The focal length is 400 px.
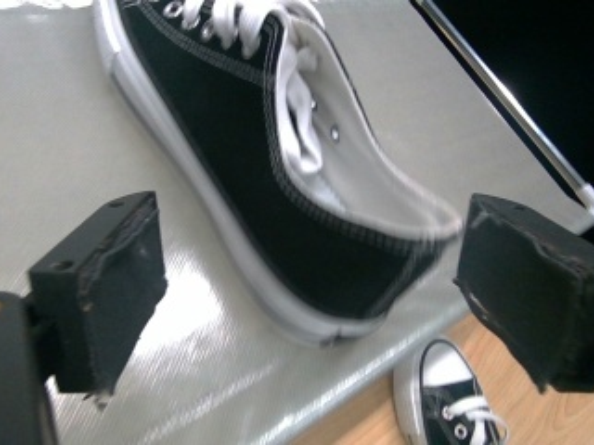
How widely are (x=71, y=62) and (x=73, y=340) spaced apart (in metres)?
0.45

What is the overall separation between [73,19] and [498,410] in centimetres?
63.6

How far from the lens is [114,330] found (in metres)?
0.08

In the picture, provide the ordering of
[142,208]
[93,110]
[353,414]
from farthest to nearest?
[93,110] > [353,414] > [142,208]

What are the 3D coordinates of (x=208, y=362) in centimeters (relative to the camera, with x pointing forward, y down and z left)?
(33.7, 11.8, 7.4)

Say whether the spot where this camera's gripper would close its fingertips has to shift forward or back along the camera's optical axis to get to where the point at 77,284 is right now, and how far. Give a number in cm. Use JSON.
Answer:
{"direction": "back", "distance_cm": 4.0}

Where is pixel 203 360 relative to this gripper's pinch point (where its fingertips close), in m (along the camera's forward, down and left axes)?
(0.229, 0.121, 0.081)

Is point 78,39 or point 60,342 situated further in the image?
point 78,39

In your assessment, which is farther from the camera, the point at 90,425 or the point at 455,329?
the point at 455,329

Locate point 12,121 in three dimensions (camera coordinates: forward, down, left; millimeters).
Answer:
(369, -95, 267)

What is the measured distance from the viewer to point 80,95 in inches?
16.07

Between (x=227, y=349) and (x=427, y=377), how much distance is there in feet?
0.60

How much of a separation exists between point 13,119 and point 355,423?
0.42 meters

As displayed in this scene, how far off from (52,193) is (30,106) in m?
0.10

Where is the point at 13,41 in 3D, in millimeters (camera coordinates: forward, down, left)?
(407, -187, 293)

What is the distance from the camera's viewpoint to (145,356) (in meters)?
0.32

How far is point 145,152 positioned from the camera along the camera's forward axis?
15.97 inches

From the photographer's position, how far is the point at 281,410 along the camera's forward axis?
34.3 cm

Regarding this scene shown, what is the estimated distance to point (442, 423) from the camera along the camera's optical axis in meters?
0.35

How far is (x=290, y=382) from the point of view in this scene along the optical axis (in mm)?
356

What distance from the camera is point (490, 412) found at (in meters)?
0.36

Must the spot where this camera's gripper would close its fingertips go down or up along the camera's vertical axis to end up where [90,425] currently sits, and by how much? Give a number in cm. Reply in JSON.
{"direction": "down", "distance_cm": 15.1}

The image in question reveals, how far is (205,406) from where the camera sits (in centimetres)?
32.0

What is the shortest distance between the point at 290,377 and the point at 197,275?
0.12m

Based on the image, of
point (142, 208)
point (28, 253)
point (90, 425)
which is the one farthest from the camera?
point (28, 253)

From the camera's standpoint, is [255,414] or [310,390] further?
[310,390]

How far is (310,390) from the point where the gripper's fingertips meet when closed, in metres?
0.30
